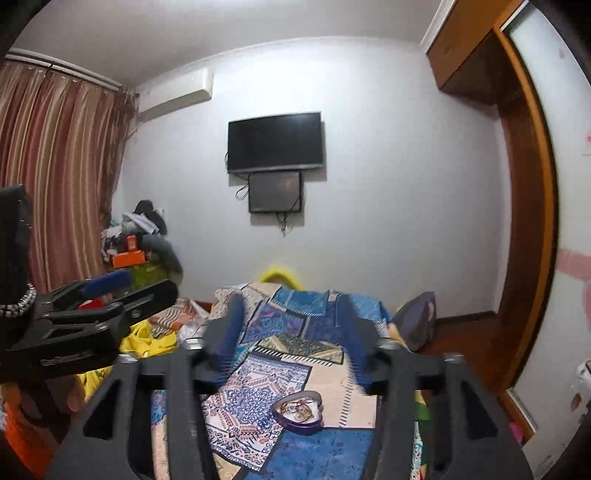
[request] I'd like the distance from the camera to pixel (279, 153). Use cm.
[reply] 156.5cm
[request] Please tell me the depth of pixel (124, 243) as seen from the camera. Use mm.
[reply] 1458mm
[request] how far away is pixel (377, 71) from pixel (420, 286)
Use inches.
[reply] 71.2in
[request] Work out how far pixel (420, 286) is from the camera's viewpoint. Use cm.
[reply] 158.3cm
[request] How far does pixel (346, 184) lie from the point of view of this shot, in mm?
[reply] 1581mm
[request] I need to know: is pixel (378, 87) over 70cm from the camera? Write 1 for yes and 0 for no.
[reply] 1
